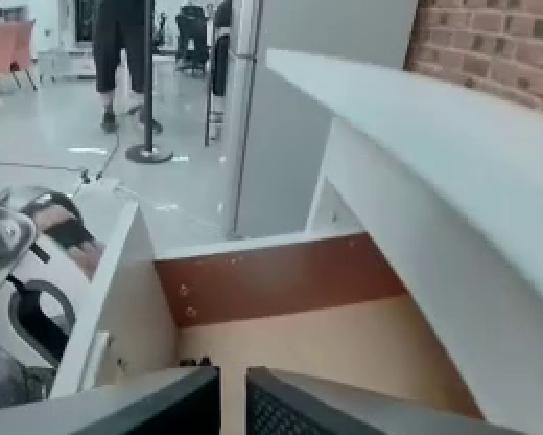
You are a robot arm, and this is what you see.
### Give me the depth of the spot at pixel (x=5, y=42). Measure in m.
2.485 m

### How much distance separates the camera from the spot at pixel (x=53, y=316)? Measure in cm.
19.5 cm

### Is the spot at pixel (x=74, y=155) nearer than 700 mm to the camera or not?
No

